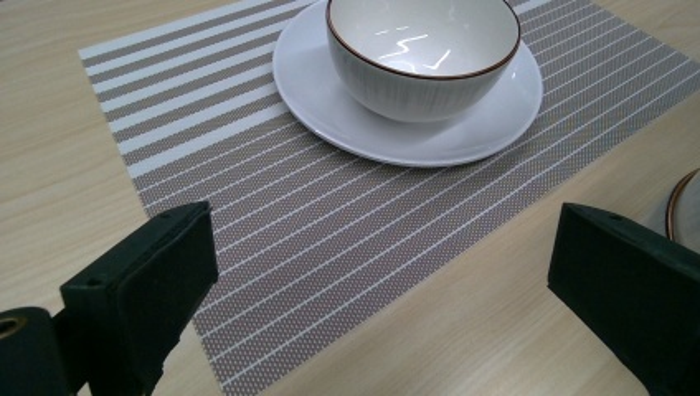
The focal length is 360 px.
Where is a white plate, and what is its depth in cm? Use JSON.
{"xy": [453, 142], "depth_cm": 24.4}
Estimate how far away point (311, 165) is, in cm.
23.8
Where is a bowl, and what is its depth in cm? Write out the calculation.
Pixel: (410, 75)
Edge pixels: (334, 61), (509, 61)
Span in the image = 509 − 334 = 175 px
True span ≈ 9.8 cm
Depth = focal length × true span ÷ span in the image = 360 × 9.8 ÷ 175 = 20.2 cm
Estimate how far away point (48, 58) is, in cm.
28.4
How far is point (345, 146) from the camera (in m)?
0.225
